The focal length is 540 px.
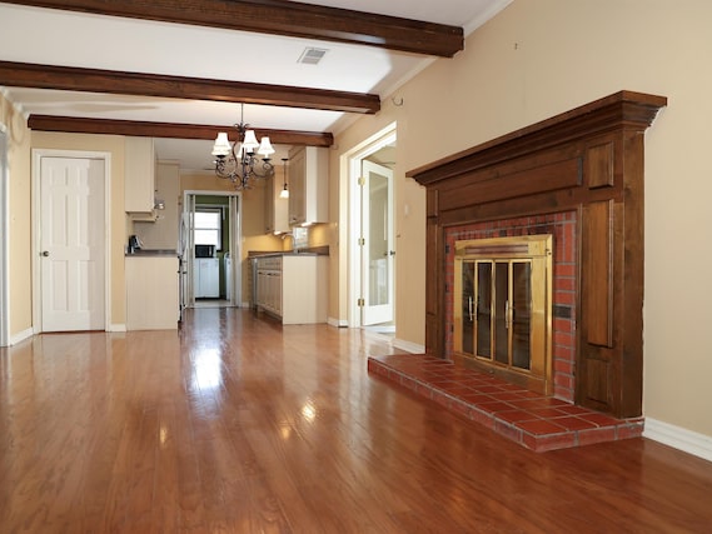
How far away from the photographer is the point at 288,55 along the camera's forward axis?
4236 mm

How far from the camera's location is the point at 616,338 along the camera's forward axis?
2.38 m

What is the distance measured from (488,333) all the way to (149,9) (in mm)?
2769

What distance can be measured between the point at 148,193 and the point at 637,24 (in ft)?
17.8

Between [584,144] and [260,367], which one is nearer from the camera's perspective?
[584,144]

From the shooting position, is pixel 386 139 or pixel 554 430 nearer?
pixel 554 430

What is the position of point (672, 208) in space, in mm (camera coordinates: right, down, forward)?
(1298, -241, 2249)

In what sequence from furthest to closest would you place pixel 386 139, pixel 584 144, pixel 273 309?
pixel 273 309
pixel 386 139
pixel 584 144

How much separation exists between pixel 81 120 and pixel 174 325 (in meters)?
2.55

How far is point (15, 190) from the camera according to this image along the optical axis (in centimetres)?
542

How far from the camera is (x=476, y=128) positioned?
366cm

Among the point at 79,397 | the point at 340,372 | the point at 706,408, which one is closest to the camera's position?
the point at 706,408

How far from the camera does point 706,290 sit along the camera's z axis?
83.6 inches

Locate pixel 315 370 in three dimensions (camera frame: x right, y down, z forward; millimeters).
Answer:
(-283, 732, 3813)

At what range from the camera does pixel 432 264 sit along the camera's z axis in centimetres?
397

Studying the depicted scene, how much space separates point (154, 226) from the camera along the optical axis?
8.37 m

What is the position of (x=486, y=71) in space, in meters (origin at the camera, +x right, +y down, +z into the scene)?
(0.85, -1.27, 3.54)

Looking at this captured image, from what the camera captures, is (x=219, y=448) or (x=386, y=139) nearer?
(x=219, y=448)

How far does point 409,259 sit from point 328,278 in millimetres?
2509

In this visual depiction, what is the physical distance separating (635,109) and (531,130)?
550 mm

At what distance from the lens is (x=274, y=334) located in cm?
585

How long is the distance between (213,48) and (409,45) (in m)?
1.49

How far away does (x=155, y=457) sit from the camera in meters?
2.07
